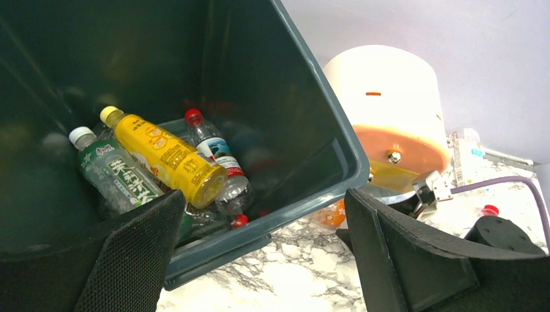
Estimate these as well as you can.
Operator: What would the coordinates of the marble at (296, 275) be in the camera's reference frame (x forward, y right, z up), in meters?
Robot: [0.513, 0.035, -0.212]
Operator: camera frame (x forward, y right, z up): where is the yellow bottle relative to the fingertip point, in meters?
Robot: [0.215, -0.111, 0.004]
